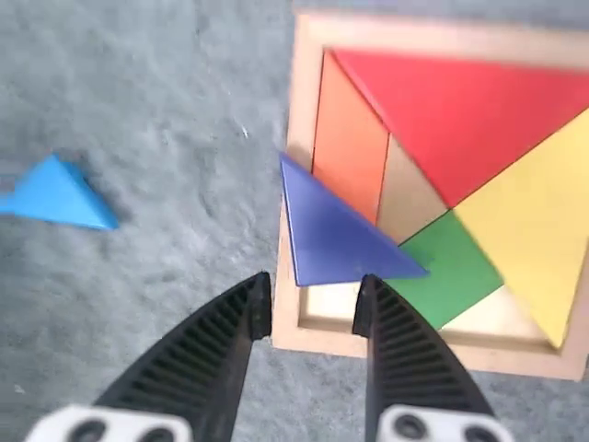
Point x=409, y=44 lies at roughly 138mm from the camera.
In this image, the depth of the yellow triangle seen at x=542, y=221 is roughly 149mm.
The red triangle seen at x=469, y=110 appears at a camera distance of 142mm.
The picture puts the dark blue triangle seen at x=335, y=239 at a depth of 148mm.
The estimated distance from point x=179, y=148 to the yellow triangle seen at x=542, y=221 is 136mm.
